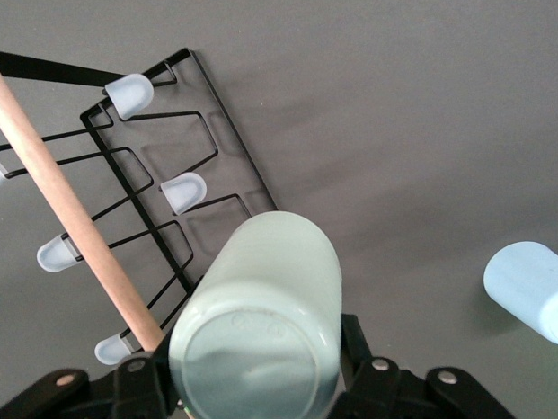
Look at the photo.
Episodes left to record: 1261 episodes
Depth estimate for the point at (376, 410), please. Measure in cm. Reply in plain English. The camera is 8.5 cm from the point at (376, 410).
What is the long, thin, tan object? It looks like a wooden stick or dowel.
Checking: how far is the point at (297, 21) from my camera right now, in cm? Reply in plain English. Roughly 31.4 cm.
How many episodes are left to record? 1261 episodes
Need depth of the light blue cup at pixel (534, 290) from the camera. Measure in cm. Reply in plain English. 29.6 cm.
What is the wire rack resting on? A plain grey surface
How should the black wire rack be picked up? Grip it by one of its thin black wires, keeping clear of the wooden stick lying across it.
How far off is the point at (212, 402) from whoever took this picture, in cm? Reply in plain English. It's 11.7 cm away.
